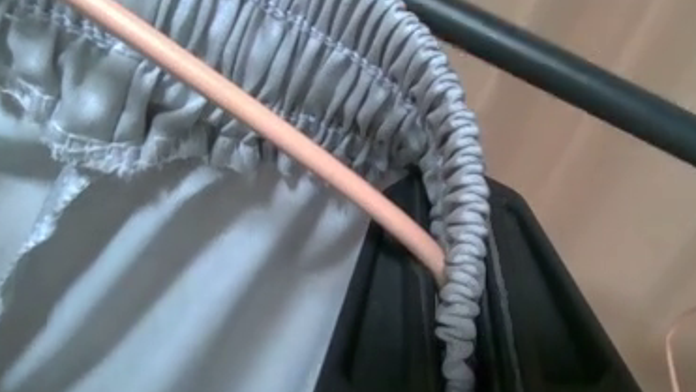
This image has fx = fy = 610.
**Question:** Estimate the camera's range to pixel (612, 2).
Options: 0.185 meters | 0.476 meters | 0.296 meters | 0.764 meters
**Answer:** 0.476 meters

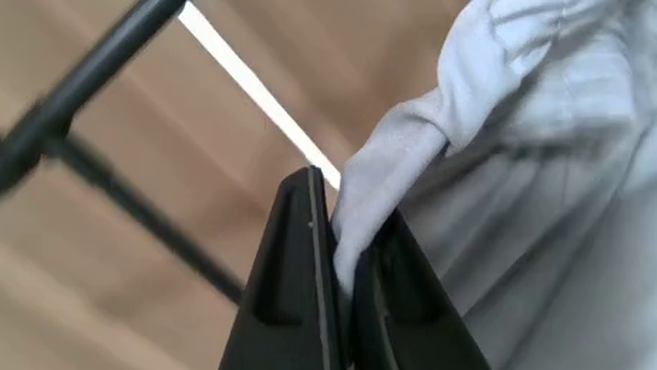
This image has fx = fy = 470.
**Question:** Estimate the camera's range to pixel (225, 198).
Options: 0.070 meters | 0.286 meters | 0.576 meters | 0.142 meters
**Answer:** 0.576 meters

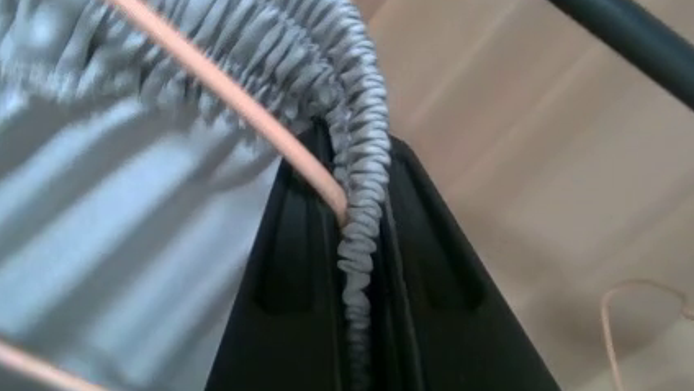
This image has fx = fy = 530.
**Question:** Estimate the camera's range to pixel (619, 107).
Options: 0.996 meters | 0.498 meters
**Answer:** 0.498 meters

